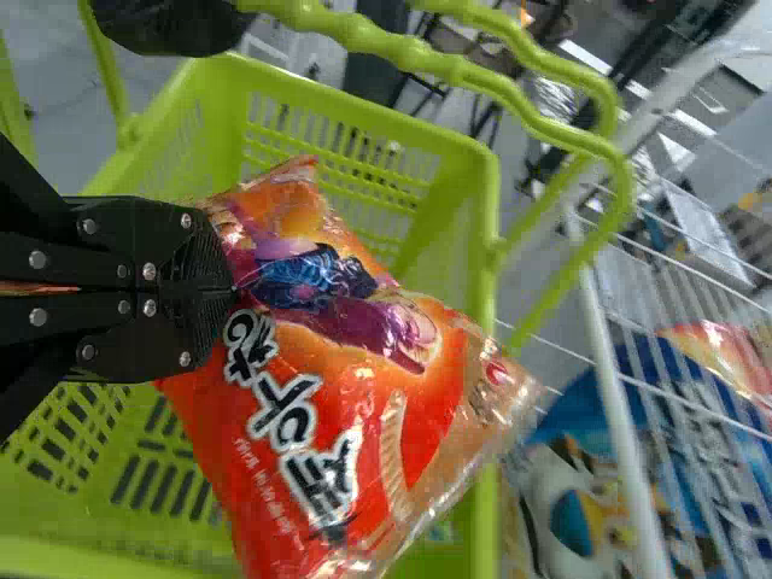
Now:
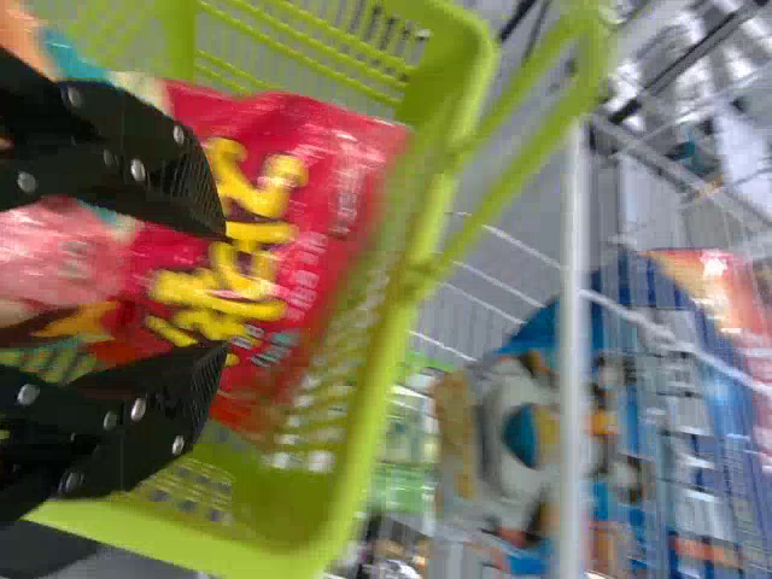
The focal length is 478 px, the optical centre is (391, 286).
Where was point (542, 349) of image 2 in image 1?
[573, 432]
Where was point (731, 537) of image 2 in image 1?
out of view
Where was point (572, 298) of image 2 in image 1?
[615, 383]
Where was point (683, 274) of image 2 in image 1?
[691, 347]
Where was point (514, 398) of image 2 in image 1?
[555, 484]
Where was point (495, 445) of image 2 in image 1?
[543, 535]
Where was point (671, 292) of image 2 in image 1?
[685, 365]
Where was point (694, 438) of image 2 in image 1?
[744, 506]
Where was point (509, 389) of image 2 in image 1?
[549, 475]
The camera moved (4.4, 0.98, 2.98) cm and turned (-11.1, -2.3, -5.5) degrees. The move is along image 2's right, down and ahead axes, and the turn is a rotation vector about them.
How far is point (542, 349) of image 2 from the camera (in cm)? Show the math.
Same point in image 1: (573, 432)
Lens distortion: small
Corrected for the turn = (573, 432) rotated by (11.1, 2.3, 5.5) degrees = (577, 354)
Disparity in x = 577 - 542 = 35 px
Pixels from centre = 577 - 391 = 186 px
Depth = (focal length × move right - pixels from centre × move ahead) / disparity = (478 × 4.4 - 186 × 2.98) / 35 = (2103.2 - 554.28) / 35 = 1548.92 / 35 = 44.3 cm
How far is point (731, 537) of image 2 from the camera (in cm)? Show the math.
Same point in image 1: out of view, so can't triangulate
Depth ≈ 29.5 cm
